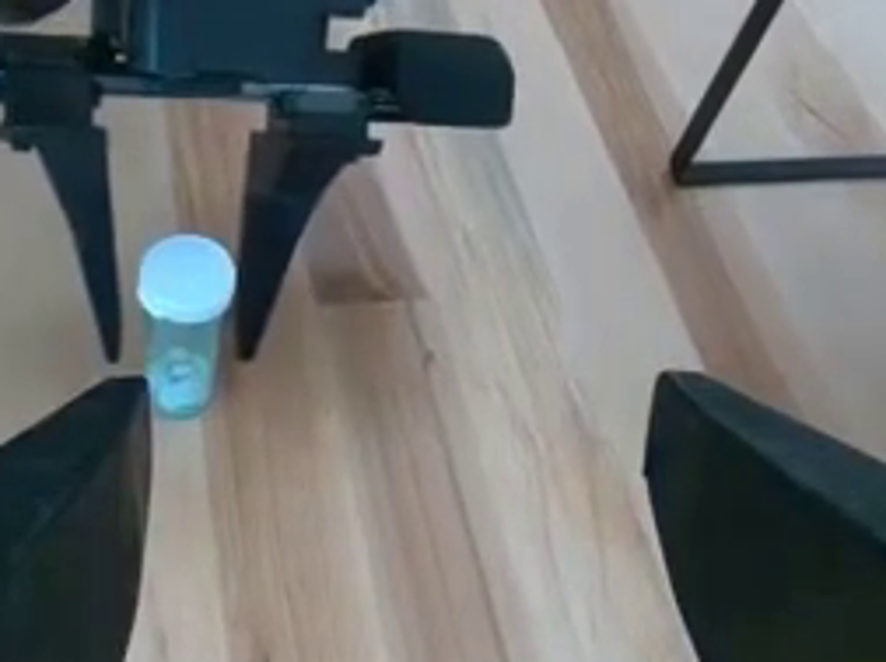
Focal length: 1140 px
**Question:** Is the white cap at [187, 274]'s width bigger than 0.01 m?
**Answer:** yes

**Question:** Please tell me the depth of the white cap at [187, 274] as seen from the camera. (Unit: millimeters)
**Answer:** 312 mm

